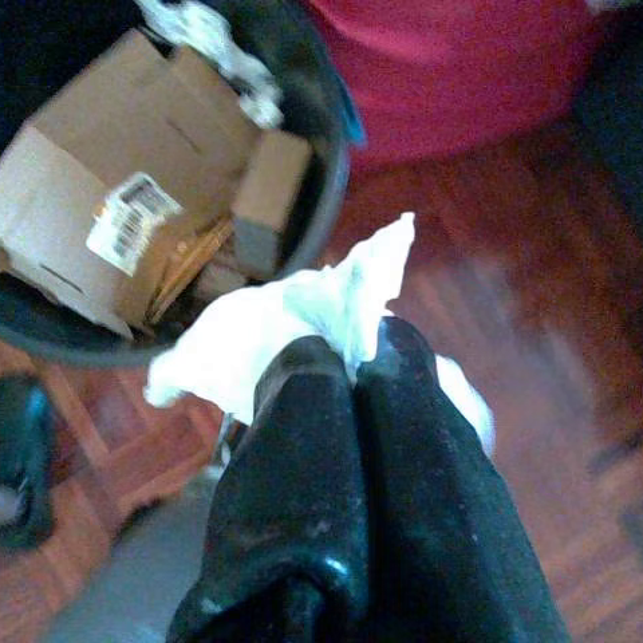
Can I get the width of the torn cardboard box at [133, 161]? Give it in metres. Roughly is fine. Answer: 0.22 m
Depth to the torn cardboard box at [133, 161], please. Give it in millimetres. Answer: 480 mm
